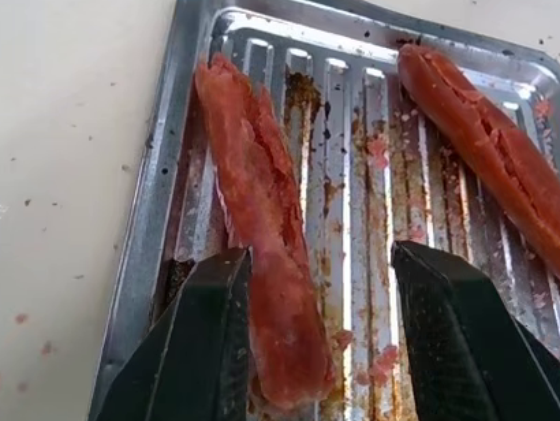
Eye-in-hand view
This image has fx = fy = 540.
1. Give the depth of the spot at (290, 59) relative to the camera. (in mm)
166
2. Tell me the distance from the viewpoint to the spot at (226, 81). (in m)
0.143
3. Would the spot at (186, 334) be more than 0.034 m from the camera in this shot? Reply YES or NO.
YES.
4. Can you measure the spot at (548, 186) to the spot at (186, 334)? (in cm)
12.1
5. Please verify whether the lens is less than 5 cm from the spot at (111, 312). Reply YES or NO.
NO.
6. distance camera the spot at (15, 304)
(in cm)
11.9
